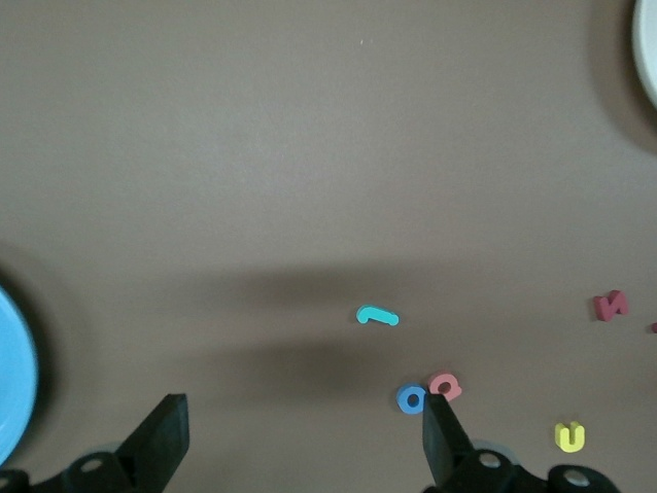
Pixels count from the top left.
Distance of point <418, 149> from camera < 200 millimeters? Return JSON. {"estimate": false}
What is the distance between point <520, 292> and point <10, 324>, measured point to point (millimetres)? Return JSON. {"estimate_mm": 391}
need distance point <280, 160> to point <472, 292>
Report lengths in millimetres. Return JSON. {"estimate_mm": 190}
How far is point <280, 160> from me, looking through this camera (millimetres)? Return JSON. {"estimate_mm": 305}
I'm wondering how far point <227, 208> is from point <462, 204>. Report lengths in millimetres. Return JSON. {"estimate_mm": 187}
Along the viewing direction, how far away is point <472, 292> (millimetres)? Return JSON. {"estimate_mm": 330}
